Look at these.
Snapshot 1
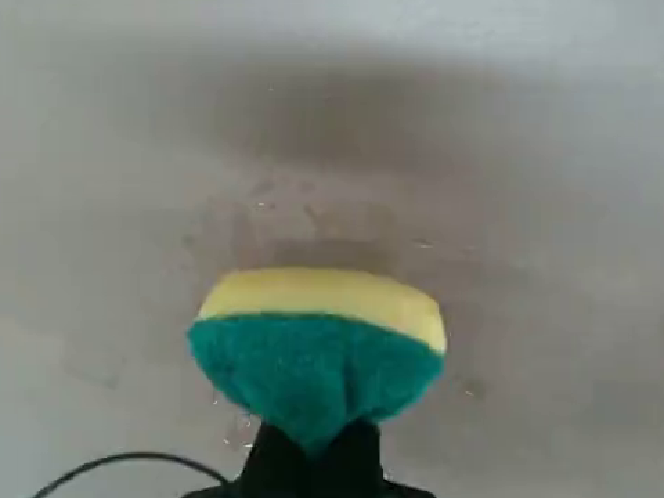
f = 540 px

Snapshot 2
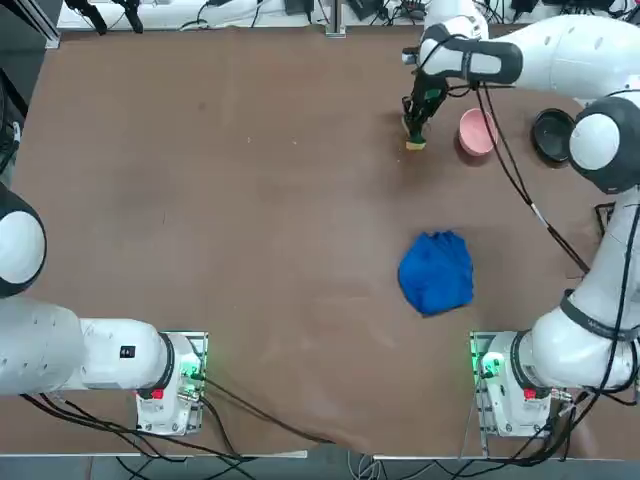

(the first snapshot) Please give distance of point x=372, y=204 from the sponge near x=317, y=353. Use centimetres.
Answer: Around 8.0cm.
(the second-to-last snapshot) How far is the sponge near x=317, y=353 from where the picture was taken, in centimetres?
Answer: Around 13.3cm.
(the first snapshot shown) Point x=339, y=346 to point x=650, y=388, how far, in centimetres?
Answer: Around 15.4cm.
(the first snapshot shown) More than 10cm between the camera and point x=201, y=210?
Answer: Yes.
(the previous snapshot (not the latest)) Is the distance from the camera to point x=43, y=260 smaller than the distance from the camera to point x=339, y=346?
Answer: No.
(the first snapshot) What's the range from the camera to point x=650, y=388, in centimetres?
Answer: Around 21.1cm.
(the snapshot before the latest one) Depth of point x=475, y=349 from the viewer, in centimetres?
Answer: Around 21.5cm.
